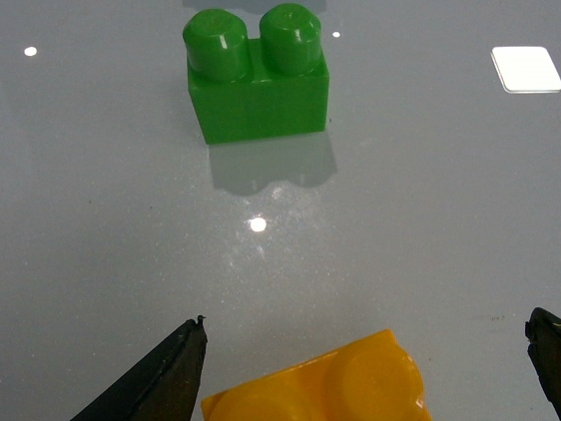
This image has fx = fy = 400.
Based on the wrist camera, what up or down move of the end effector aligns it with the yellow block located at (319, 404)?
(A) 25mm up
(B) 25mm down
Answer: (B)
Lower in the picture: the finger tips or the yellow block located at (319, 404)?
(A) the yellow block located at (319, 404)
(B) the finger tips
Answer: (A)
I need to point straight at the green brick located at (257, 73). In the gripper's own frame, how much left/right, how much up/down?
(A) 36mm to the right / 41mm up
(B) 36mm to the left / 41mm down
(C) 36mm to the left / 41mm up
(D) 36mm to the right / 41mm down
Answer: (C)
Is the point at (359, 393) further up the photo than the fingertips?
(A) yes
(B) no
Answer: (B)
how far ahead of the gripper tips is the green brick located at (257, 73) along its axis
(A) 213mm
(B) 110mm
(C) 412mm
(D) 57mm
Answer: (B)
